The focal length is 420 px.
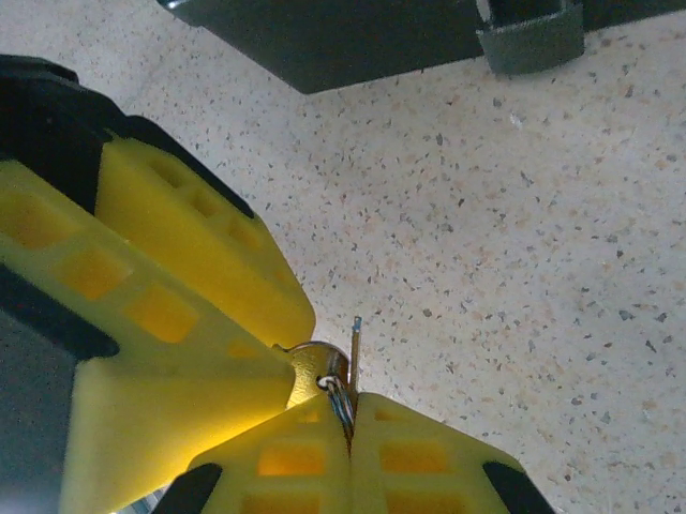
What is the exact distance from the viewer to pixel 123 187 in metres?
0.09

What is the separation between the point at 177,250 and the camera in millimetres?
97

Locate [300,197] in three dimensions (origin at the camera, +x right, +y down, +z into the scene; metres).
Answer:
(-0.023, -0.033, 0.217)

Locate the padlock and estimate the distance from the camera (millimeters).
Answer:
(312, 371), 93 millimeters

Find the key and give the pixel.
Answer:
(354, 341)

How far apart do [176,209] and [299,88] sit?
0.14m

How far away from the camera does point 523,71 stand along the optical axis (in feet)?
0.51

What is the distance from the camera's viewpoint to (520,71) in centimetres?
15.6

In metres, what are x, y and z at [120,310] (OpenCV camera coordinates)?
(-0.033, 0.007, 0.062)

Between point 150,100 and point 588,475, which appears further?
point 150,100

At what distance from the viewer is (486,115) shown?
0.17m

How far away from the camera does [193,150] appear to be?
0.861 feet

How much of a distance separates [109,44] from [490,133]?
0.31 meters

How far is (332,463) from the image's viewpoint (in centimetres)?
6.3

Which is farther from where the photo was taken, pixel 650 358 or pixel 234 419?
pixel 650 358

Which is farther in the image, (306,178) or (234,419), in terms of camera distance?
(306,178)

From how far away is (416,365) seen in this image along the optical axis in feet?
0.59

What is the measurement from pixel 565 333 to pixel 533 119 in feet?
0.27

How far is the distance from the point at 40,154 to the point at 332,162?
0.439 feet
